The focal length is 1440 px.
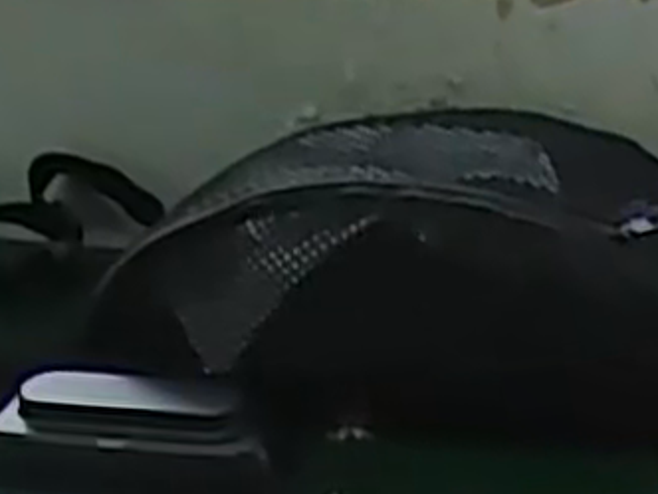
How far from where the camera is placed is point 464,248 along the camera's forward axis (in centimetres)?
49.4

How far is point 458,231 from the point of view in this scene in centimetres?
49.6

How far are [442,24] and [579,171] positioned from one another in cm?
9.6

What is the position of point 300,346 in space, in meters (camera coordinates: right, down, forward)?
(-0.010, 0.035, 0.515)

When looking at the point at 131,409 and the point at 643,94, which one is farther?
the point at 643,94

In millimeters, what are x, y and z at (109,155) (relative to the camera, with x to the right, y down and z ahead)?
(-100, -42, 677)

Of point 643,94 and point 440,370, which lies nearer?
point 440,370

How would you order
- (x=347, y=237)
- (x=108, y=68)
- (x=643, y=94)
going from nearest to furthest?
(x=347, y=237), (x=643, y=94), (x=108, y=68)

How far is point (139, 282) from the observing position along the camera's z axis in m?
0.53

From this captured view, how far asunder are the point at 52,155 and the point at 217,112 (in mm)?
92

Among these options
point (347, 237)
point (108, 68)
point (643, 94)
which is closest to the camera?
point (347, 237)

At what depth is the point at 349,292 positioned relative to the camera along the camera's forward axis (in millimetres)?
504

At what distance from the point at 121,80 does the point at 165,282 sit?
0.532 feet

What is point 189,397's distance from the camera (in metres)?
0.50

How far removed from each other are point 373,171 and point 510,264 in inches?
2.62

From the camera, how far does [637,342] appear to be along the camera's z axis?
49.8cm

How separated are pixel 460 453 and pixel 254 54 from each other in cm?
20.6

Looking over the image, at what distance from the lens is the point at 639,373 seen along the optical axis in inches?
19.77

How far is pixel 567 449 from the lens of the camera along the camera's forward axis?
0.51 metres

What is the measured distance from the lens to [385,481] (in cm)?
50.1

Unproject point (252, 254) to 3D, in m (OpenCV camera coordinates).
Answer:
(-0.027, 0.003, 0.519)

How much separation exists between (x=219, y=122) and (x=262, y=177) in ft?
0.32
